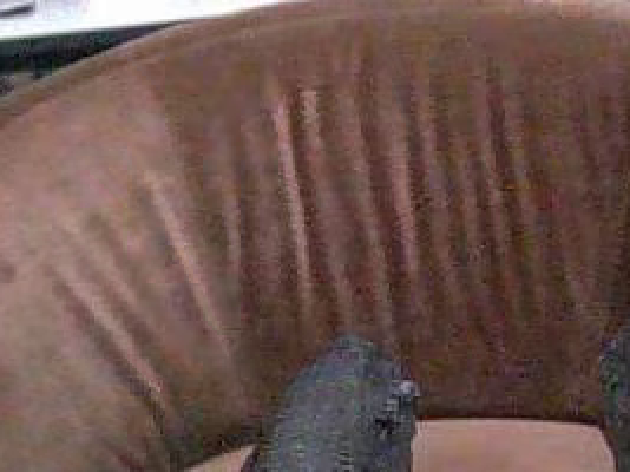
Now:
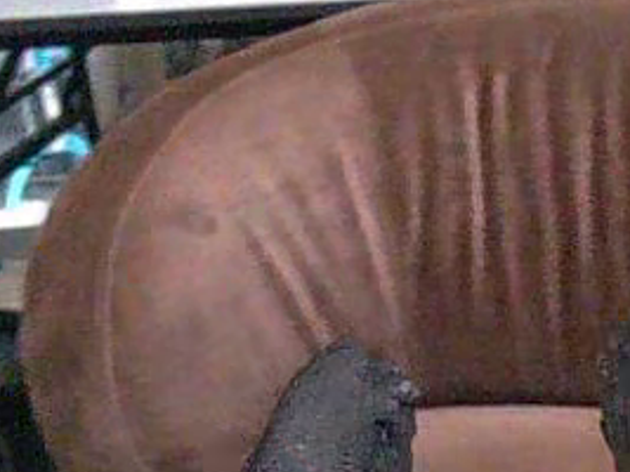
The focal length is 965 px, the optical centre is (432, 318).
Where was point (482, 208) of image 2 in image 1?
[304, 229]
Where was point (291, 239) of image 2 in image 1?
[102, 278]
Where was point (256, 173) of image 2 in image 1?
[56, 212]
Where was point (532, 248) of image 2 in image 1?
[358, 266]
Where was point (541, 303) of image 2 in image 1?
[373, 320]
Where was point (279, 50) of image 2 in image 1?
[72, 80]
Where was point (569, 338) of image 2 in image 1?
[405, 353]
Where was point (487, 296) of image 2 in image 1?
[317, 318]
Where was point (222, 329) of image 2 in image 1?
[33, 381]
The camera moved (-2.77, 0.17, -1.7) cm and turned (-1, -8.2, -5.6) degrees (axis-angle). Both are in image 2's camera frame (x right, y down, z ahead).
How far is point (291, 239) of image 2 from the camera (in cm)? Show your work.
Same point in image 1: (102, 278)
Lens distortion: small
Corrected for the turn = (102, 278) rotated by (1, 8.2, 5.6) degrees = (256, 239)
Parallax in x = 256 − 291 = -35 px
Pixels from centre = 256 − 432 = -176 px
Depth = (focal length × move right − pixels from centre × move ahead) / parallax = (965 × (-2.77) − (-176) × (-1.7)) / (-35) = (-2673.05 − 299.2) / (-35) = -2972.25 / (-35) = 84.9 cm
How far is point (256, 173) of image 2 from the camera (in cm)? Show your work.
Same point in image 1: (56, 212)
Lens distortion: small
Corrected for the turn = (56, 212) rotated by (1, 8.2, 5.6) degrees = (219, 172)
Parallax in x = 219 − 256 = -37 px
Pixels from centre = 219 − 432 = -213 px
Depth = (focal length × move right − pixels from centre × move ahead) / parallax = (965 × (-2.77) − (-213) × (-1.7)) / (-37) = (-2673.05 − 362.1) / (-37) = -3035.15 / (-37) = 82.0 cm
